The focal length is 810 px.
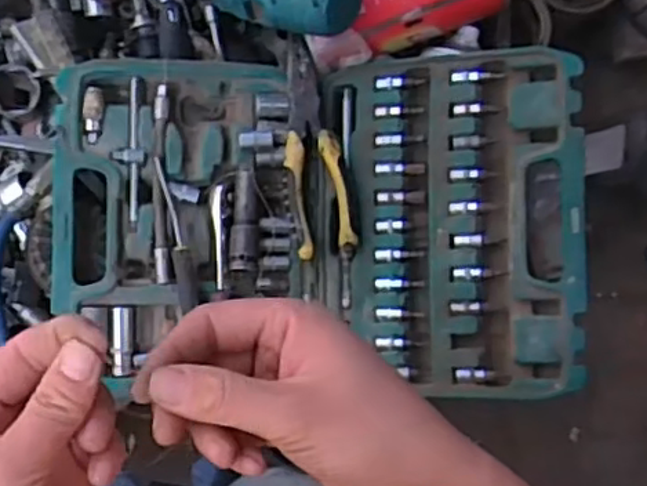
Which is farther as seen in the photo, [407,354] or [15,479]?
[407,354]

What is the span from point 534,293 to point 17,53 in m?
0.44

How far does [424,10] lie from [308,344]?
35.4 cm

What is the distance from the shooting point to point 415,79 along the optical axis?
23.90 inches

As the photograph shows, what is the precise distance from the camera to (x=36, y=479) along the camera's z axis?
0.28 m

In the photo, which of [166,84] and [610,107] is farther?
[610,107]

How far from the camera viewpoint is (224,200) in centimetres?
60.4

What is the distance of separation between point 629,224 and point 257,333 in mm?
1095

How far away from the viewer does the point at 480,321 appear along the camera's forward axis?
0.58 metres

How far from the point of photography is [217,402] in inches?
12.12

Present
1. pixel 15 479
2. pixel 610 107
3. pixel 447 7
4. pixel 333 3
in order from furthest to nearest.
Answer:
pixel 610 107 → pixel 447 7 → pixel 333 3 → pixel 15 479

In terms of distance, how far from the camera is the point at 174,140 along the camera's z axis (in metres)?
0.60

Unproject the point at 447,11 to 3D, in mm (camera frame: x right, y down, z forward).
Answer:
(90, -169, 607)

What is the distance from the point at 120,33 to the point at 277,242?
0.724 feet

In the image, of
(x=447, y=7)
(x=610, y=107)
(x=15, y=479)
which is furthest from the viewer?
(x=610, y=107)

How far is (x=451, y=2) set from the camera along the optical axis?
1.971 feet

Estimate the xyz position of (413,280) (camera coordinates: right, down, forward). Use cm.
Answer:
(6.5, 2.8, 60.0)

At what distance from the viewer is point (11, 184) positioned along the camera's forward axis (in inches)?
25.03

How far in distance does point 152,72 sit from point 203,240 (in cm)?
13.1

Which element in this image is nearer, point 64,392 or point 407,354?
point 64,392

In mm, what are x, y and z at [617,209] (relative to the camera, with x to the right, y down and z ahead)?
(455, -51, 1294)

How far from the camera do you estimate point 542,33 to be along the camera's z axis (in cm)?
119.8

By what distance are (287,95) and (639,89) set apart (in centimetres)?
87.0
